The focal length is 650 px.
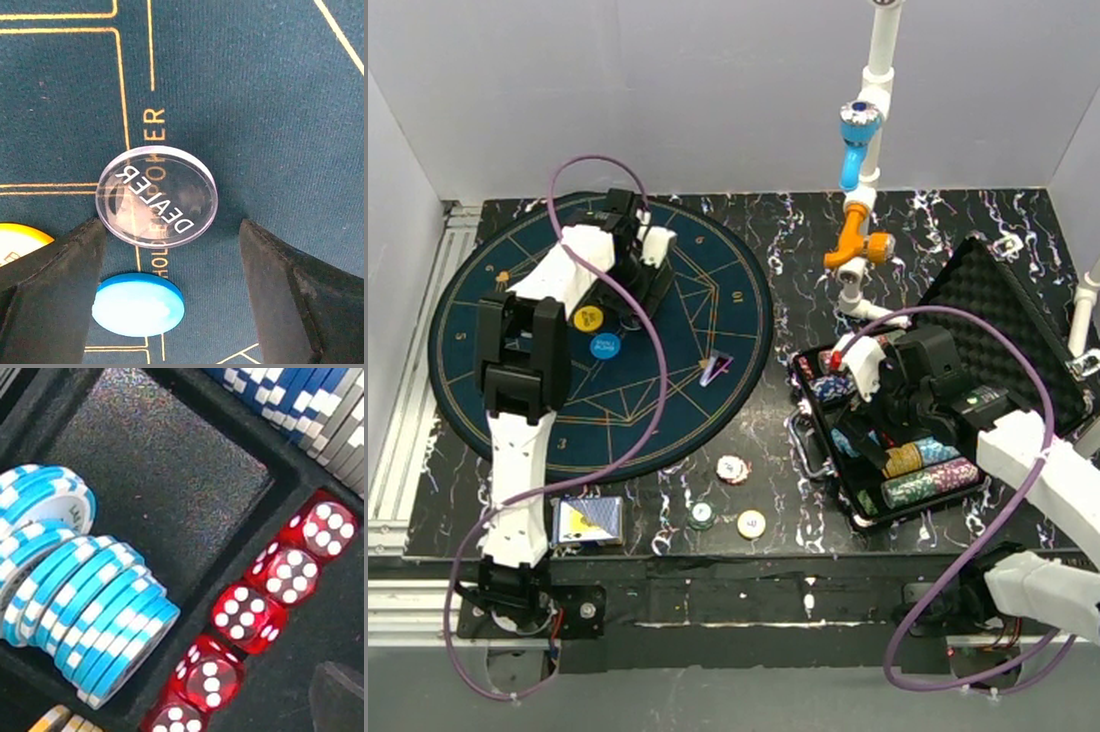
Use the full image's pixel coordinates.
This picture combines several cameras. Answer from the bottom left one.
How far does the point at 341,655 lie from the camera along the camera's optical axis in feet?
0.77

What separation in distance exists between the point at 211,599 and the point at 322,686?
0.234 feet

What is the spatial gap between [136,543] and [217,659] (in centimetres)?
4.5

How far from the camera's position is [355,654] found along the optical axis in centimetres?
23.4

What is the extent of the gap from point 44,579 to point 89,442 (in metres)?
0.05

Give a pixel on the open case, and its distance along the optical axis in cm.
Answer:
(159, 479), 21.0 cm

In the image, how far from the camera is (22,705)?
0.683 feet

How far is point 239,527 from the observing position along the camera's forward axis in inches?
8.51

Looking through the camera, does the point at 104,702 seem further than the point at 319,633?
No

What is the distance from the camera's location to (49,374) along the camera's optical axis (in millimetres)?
164

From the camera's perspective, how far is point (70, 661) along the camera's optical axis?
0.589ft

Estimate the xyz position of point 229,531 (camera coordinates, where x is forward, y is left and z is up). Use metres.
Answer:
(0.216, -0.015, 0.006)

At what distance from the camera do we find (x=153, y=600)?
18.6 cm

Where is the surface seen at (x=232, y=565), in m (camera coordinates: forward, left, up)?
(0.207, -0.015, -0.005)

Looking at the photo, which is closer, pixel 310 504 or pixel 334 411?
pixel 334 411

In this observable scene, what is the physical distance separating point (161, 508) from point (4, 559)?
5.9 centimetres

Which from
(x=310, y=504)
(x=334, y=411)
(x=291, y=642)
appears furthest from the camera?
(x=291, y=642)

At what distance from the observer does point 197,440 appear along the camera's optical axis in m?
0.21
